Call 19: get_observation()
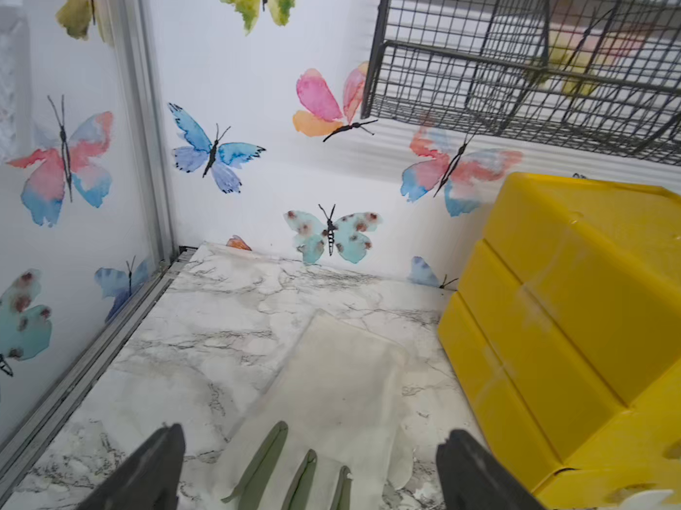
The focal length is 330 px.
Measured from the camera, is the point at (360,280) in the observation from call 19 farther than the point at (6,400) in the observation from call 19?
Yes.
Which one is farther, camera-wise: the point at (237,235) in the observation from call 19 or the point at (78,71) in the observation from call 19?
point at (237,235) in the observation from call 19
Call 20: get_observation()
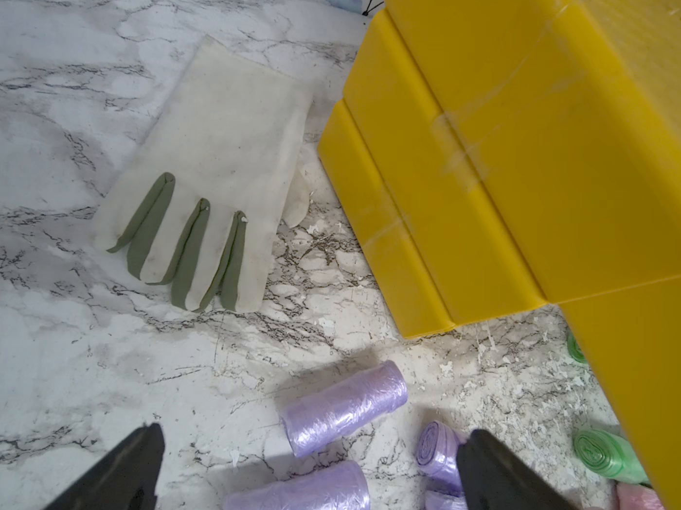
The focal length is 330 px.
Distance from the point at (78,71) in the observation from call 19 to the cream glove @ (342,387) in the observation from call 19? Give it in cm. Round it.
45
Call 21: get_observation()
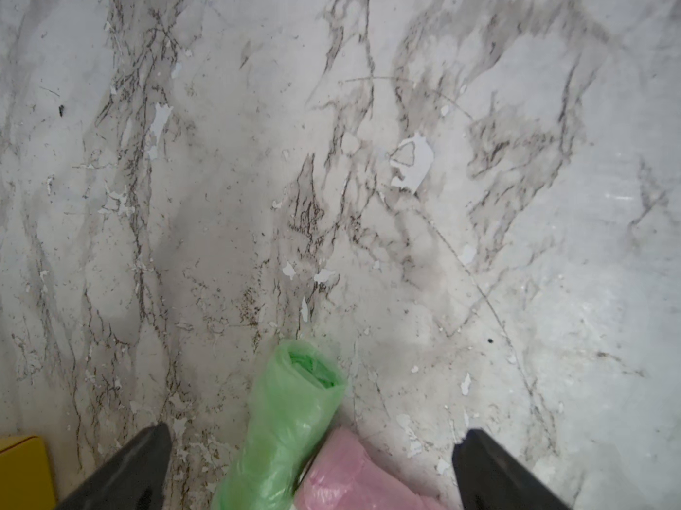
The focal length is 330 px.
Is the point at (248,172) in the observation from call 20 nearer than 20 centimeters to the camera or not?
No.
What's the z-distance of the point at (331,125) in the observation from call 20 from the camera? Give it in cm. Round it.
30
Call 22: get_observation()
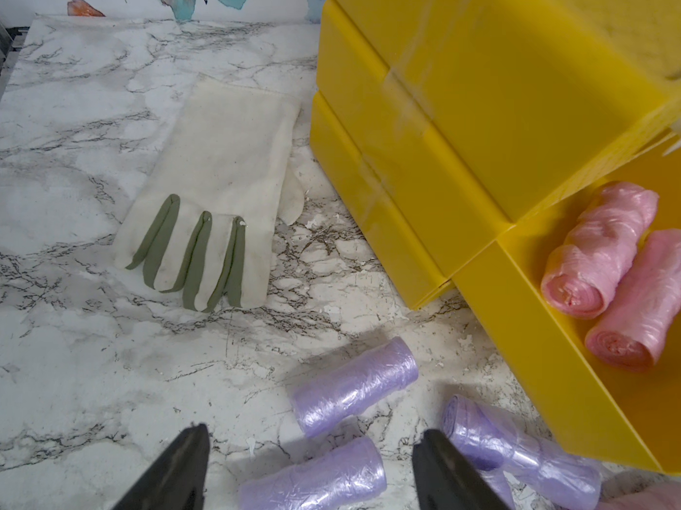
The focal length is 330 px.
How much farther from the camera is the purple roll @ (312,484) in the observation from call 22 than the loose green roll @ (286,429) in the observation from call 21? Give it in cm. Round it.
8
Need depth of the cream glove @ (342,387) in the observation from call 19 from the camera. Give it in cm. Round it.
37
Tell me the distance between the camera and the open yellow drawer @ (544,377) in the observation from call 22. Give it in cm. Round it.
21
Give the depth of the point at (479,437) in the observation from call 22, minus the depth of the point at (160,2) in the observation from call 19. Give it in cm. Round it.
-11
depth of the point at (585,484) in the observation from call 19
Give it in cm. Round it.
29
